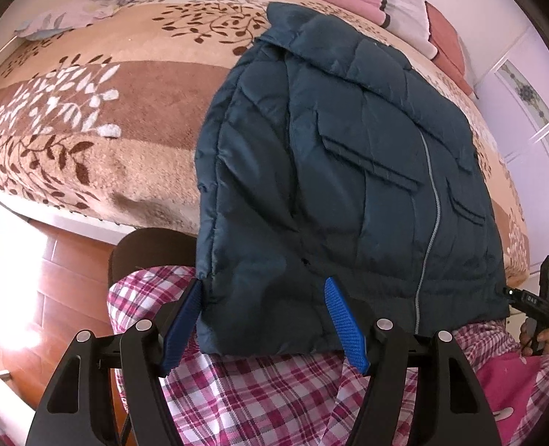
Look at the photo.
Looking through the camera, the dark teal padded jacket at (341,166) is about 17.3 centimeters away.
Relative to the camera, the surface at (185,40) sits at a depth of 21.9 centimeters.
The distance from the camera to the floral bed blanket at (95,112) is 15.7 centimeters.
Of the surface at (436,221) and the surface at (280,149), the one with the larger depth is the surface at (436,221).
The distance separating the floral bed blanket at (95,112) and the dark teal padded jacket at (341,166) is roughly 24.7 centimeters.
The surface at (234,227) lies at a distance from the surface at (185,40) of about 29.2 centimeters.
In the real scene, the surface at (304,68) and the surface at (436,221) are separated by 21.5 centimeters, point to point.
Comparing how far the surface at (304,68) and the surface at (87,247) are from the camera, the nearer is the surface at (304,68).
